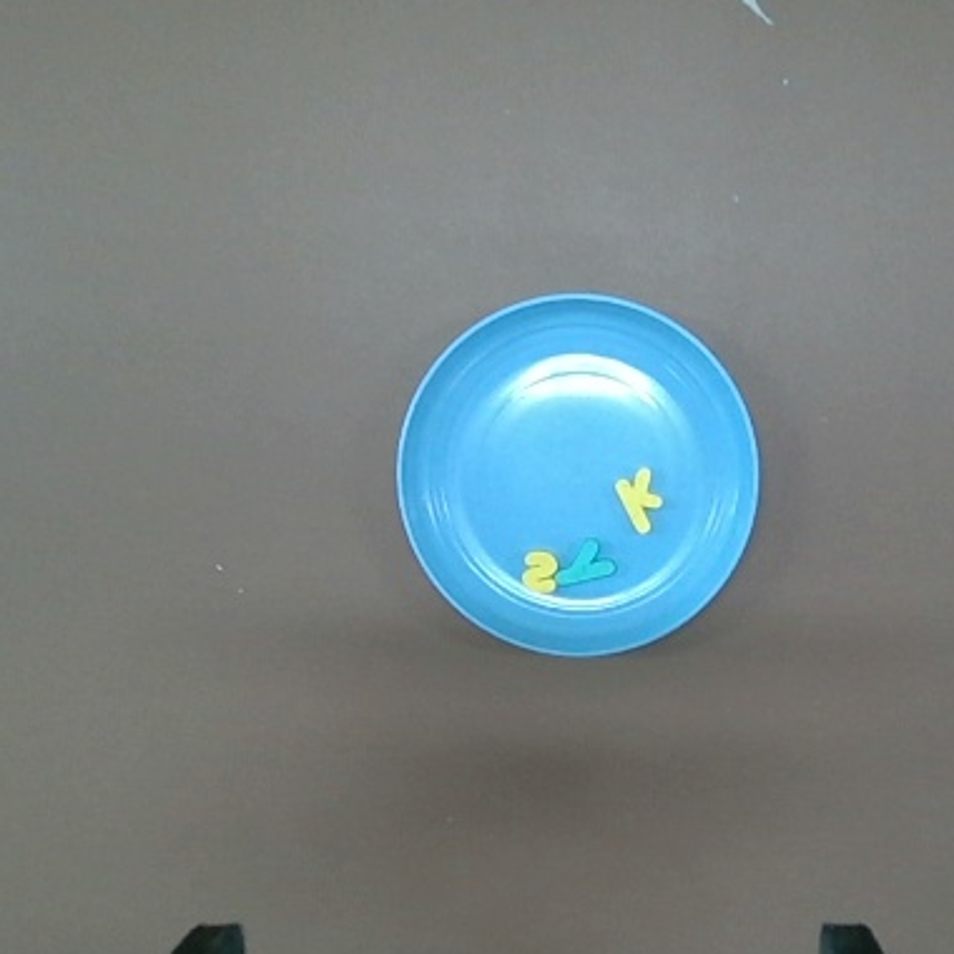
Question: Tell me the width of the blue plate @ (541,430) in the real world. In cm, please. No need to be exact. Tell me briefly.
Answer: The blue plate @ (541,430): about 20 cm.

